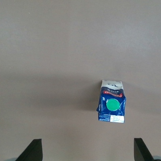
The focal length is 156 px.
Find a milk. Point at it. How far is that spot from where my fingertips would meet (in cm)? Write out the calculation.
Where the fingertips would meet: pixel (88, 141), depth ≈ 16.4 cm
Milk: pixel (112, 104), depth ≈ 41.1 cm
Ahead = object depth − fingertip depth = 41.1 − 16.4 = 24.7 cm
Right of the fingertips ≈ 4.7 cm
Down from the fingertips ≈ -0.8 cm
Straight-line distance = √(ahead² + right² + down²) = √(24.7² + 4.7² + (-0.8)²) = 25.2 cm
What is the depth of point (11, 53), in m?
0.597
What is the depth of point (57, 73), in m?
0.606
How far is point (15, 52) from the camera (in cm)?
59.6
